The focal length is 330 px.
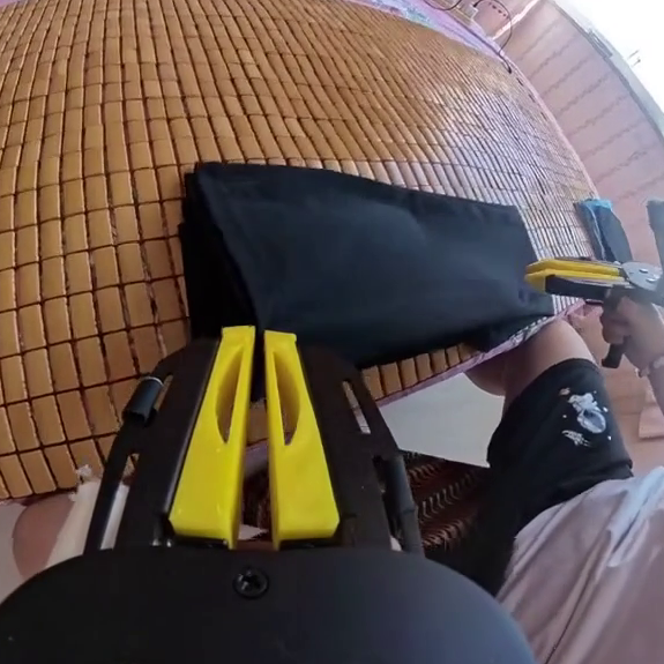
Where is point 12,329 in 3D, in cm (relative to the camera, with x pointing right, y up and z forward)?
(-28.2, 0.1, 19.6)

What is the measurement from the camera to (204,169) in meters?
0.292

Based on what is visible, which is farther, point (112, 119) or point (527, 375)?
point (527, 375)

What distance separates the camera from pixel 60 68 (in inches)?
9.84

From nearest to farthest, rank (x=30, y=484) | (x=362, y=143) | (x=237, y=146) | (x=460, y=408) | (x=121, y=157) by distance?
(x=30, y=484) < (x=121, y=157) < (x=237, y=146) < (x=362, y=143) < (x=460, y=408)

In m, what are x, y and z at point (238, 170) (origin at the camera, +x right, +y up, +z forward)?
(-0.092, 0.171, 0.306)

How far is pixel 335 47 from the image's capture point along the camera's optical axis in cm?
49.4

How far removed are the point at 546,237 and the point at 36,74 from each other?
0.970 meters

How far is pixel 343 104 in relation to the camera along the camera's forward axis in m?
0.453

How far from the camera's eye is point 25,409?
7.52 inches

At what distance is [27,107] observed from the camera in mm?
224

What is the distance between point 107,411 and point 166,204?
0.212 meters

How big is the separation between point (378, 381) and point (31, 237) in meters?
0.394

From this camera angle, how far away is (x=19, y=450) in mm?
182

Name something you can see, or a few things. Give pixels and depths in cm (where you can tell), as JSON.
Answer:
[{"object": "woven bamboo mat", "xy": [75, 144], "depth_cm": 24.9}, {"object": "black pants", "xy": [352, 258]}]

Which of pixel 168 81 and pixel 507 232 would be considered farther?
pixel 507 232

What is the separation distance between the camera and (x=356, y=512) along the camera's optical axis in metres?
0.065

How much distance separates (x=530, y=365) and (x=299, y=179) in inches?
19.86
